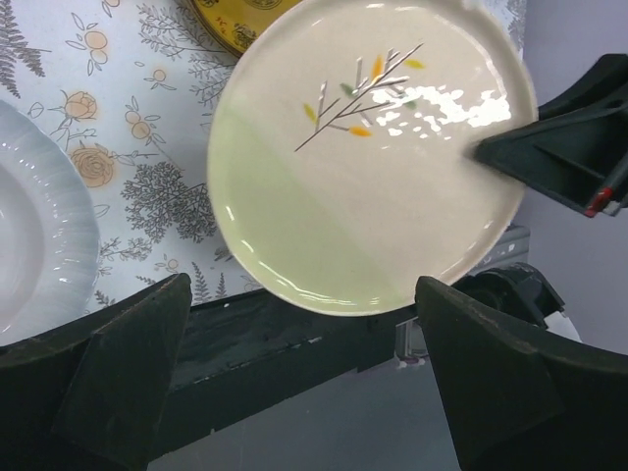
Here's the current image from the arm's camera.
Q: When you look at this photo, can you tell me which of the two, pixel 95,341 or pixel 185,217, is positioned farther away from the camera that took it?
A: Pixel 185,217
Q: Let me know the depth of pixel 195,324.
A: About 32.1 cm
Q: How far is pixel 394,206 located from pixel 225,394?
A: About 23.0 cm
Q: Depth to pixel 225,394, please.
A: About 34.7 cm
Q: Tell me the distance from the viewpoint to pixel 394,206.
A: About 24.9 cm
Q: Depth to pixel 457,127, please.
A: About 24.1 cm
Q: How far off is pixel 326,259 from whoever took this picture?
A: About 24.7 cm
